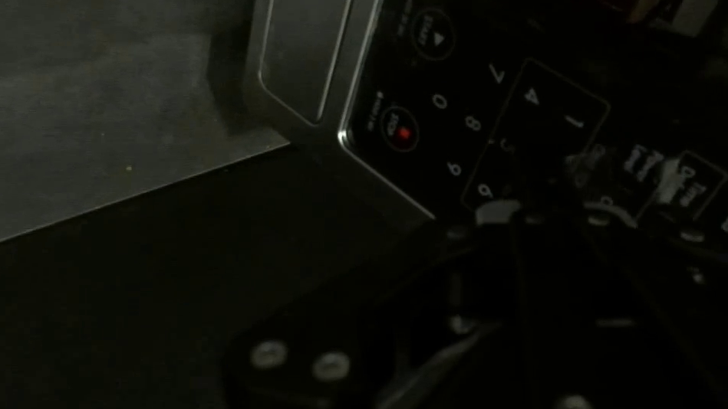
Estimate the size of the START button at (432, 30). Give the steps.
True span ≈ 1.7 cm
Opposite edges: (429, 8), (437, 61)
Span in the image = √((437 - 429)² + (61 - 8)²) = 54 px
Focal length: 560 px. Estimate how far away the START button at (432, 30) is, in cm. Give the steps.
Depth = focal length · true span / span in the image = 560 · 1.7 / 54 = 17.6 cm
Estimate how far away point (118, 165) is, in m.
0.256
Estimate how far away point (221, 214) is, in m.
0.288
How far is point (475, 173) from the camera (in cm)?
18.9
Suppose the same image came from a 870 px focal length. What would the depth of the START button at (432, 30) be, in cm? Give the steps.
Depth = focal length · true span / span in the image = 870 · 1.7 / 54 = 27.4 cm
